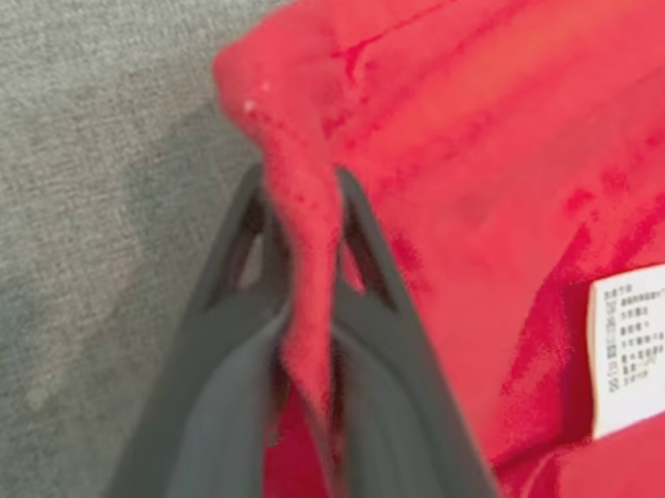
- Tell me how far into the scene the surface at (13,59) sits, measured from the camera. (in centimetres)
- 12.8 centimetres
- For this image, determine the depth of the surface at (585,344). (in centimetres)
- 16.5 centimetres
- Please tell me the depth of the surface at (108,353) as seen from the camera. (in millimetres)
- 135 millimetres
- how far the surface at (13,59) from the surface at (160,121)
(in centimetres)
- 2.7 centimetres
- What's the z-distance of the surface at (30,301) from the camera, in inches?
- 5.1 inches
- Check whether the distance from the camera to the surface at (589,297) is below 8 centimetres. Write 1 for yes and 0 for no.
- 0
